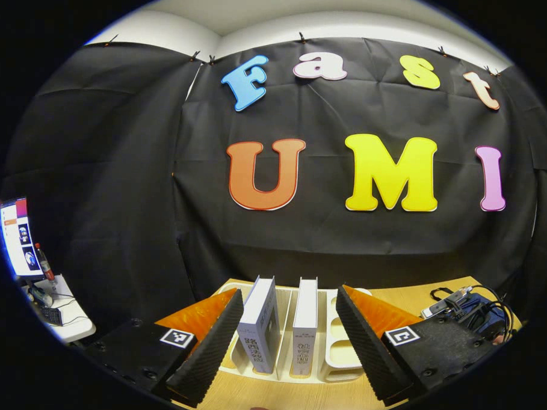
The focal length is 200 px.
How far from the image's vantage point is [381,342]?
0.186 feet

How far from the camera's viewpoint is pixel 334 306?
0.315m

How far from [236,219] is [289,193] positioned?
0.711 feet

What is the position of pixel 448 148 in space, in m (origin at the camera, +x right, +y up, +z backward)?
(0.576, 0.226, -0.419)

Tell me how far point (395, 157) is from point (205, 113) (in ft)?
2.445

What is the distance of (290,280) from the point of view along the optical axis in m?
0.682

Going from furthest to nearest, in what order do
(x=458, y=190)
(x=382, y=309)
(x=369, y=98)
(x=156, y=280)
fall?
(x=156, y=280), (x=369, y=98), (x=458, y=190), (x=382, y=309)

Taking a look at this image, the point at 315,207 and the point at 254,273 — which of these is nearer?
the point at 315,207

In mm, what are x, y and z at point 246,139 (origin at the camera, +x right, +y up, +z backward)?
(-100, 264, -643)

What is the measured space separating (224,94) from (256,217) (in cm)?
60.6

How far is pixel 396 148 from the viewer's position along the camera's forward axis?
49.3cm

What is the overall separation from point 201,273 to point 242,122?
0.731 metres

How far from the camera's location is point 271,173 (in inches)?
24.54

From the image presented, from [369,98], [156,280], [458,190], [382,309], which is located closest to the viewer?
[382,309]

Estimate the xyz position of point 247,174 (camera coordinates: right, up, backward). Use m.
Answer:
(-0.089, 0.119, -0.645)

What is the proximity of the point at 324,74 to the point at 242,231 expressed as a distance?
728 mm

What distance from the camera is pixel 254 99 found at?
62.8 cm

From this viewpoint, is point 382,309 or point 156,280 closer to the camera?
point 382,309

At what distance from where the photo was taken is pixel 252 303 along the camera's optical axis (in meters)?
0.262

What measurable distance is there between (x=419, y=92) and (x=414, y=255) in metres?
0.688

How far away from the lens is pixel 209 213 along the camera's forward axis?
2.290 feet

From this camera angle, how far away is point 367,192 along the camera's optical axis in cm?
54.2
